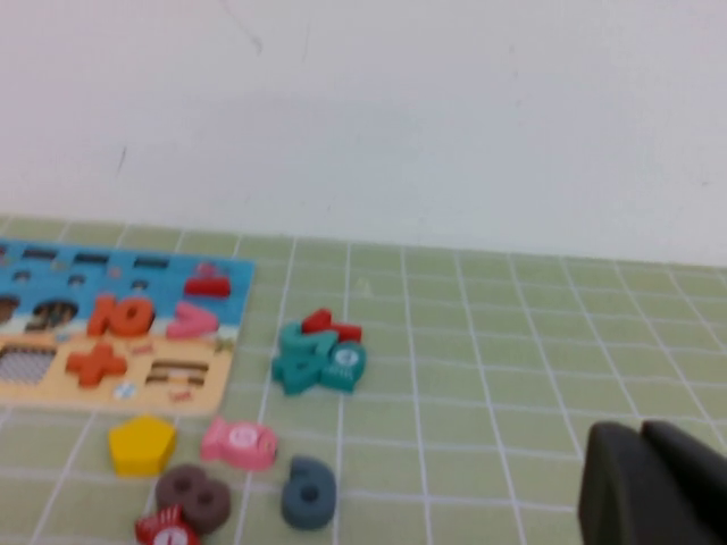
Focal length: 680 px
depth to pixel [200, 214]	61.0 cm
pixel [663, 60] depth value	54.1 cm
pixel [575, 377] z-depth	47.3 cm
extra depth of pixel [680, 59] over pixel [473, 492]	16.6 cm
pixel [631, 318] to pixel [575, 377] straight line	10.7 cm
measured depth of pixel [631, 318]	54.7 cm
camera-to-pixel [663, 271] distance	62.0 cm
